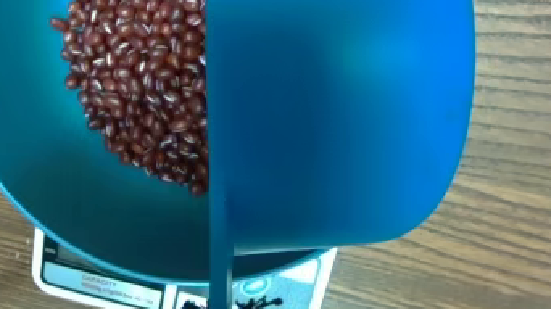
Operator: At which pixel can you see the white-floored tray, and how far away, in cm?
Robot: I'd need a view that shows the white-floored tray, and this one doesn't.
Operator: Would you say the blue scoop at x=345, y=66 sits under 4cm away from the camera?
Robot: No.
